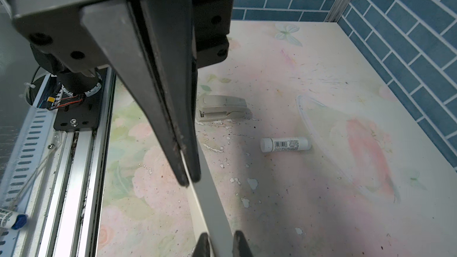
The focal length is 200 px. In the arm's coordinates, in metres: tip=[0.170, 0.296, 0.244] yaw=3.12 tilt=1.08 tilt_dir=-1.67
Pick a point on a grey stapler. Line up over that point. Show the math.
Grey stapler: at (222, 108)
Where the gripper would land: (216, 242)
Error right in the picture ~ 0.040 m
Error up in the picture ~ 0.242 m
Picture right, in the arm's axes = (cos(yaw), sin(yaw)) = (cos(3.12), sin(3.12)) = (-1.000, 0.022)
Picture up, in the arm's axes = (-sin(yaw), cos(yaw)) = (-0.022, -1.000)
Move = error right * picture right + error up * picture up = 0.040 * (-1.000, 0.022) + 0.242 * (-0.022, -1.000) = (-0.045, -0.241) m
Target = tip + move = (0.170, 0.296) + (-0.045, -0.241) = (0.125, 0.055) m
Length of the move = sqrt((-0.045)**2 + (-0.241)**2) = 0.245 m
Lined up before the move (within 0.02 m)? 0.245 >= 0.02, so no
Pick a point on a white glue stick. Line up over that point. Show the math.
White glue stick: at (285, 145)
Where the gripper would land: (216, 242)
Error right in the picture ~ 0.163 m
Error up in the picture ~ 0.180 m
Picture right, in the arm's axes = (cos(yaw), sin(yaw)) = (cos(3.12), sin(3.12)) = (-1.000, 0.022)
Picture up, in the arm's axes = (-sin(yaw), cos(yaw)) = (-0.022, -1.000)
Move = error right * picture right + error up * picture up = 0.163 * (-1.000, 0.022) + 0.180 * (-0.022, -1.000) = (-0.167, -0.176) m
Target = tip + move = (0.170, 0.296) + (-0.167, -0.176) = (0.003, 0.120) m
Length of the move = sqrt((-0.167)**2 + (-0.176)**2) = 0.243 m
Lined up before the move (within 0.02 m)? 0.243 >= 0.02, so no
